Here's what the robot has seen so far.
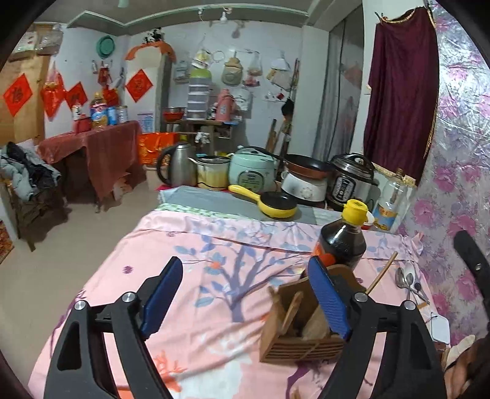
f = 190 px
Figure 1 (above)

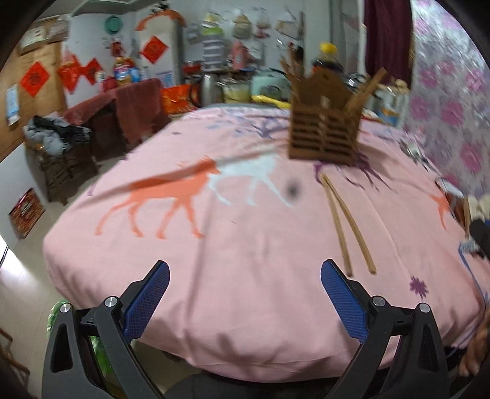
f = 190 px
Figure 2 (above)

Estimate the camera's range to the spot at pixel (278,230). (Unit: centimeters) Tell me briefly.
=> Roughly 22.5 cm from the viewpoint.
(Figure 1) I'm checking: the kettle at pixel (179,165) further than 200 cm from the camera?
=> no
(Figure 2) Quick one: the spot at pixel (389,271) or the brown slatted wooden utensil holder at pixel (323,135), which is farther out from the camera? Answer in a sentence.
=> The brown slatted wooden utensil holder at pixel (323,135) is further.
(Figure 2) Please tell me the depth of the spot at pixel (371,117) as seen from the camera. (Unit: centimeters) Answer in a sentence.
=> The camera is 64.2 cm from the spot at pixel (371,117).
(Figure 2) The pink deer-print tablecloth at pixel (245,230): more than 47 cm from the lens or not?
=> no
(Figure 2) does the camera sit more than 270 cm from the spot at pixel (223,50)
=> no
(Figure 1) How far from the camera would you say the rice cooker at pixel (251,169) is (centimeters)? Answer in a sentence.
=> It's about 80.8 cm away.
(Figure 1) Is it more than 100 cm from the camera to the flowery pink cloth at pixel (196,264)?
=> no
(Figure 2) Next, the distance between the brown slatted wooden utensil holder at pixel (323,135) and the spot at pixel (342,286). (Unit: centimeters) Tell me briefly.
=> roughly 32.2 cm
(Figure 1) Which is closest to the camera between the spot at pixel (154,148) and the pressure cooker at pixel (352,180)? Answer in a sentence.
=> The pressure cooker at pixel (352,180) is closer.
